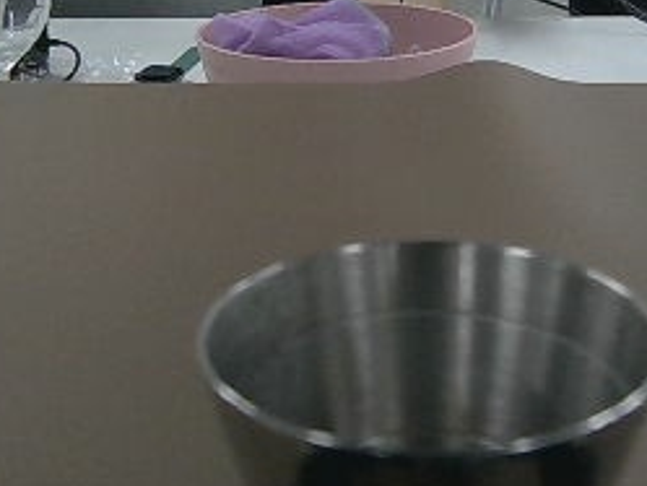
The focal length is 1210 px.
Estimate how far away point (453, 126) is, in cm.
59.3
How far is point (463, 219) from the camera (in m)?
0.47
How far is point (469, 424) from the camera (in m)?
0.14
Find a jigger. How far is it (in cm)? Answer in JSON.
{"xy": [435, 406], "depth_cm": 14.5}
